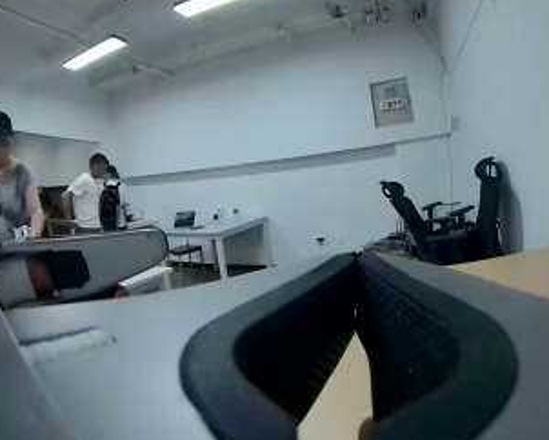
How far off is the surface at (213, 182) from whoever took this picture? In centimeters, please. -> 402.7 centimeters
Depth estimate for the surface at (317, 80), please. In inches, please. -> 117.6 inches
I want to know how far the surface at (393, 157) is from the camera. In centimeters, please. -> 285.2 centimeters
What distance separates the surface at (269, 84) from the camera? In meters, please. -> 3.268 meters
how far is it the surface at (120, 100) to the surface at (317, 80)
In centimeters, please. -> 372.2 centimeters
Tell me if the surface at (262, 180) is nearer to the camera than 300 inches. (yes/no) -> Yes
